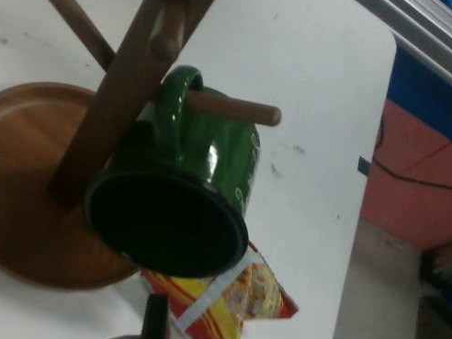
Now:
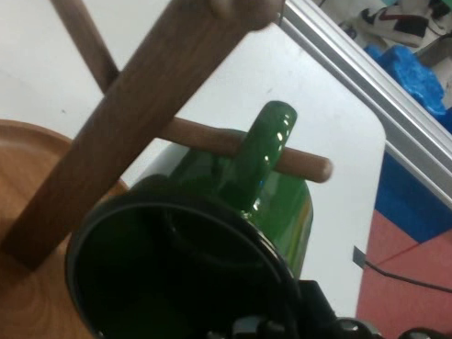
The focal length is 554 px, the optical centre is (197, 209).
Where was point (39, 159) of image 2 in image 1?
[71, 112]
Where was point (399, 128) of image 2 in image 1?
[421, 31]
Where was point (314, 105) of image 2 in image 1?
[322, 25]
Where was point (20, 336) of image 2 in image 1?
[72, 254]
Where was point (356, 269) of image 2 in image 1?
[361, 177]
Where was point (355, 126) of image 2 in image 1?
[365, 41]
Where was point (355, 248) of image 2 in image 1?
[361, 158]
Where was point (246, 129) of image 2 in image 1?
[254, 60]
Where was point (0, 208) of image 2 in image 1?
[45, 156]
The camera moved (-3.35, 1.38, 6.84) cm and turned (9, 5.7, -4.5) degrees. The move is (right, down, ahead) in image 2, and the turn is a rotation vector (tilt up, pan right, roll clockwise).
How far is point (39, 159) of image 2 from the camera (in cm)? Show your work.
Match in image 1: (71, 112)
Lens distortion: small
Corrected for the turn = (71, 112) rotated by (-9, -5.7, 4.5) degrees = (19, 187)
Parallax in y = 187 - 159 = 28 px
Pixels from centre = 187 - 209 = -22 px
Depth = (focal length * move down - pixels from centre * move ahead) / parallax = (554 * 1.38 - (-22) * 6.84) / 28 = (764.52 - (-150.48)) / 28 = 915 / 28 = 32.7 cm
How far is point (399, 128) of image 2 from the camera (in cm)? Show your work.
Match in image 1: (421, 31)
Lens distortion: small
Corrected for the turn = (421, 31) rotated by (-9, -5.7, 4.5) degrees = (362, 142)
Parallax in x = 362 - 399 = -37 px
Pixels from centre = 362 - 197 = 165 px
Depth = (focal length * move right - pixels from centre * move ahead) / parallax = (554 * (-3.35) - 165 * 6.84) / (-37) = (-1855.9 - 1128.6) / (-37) = -2984.5 / (-37) = 80.7 cm
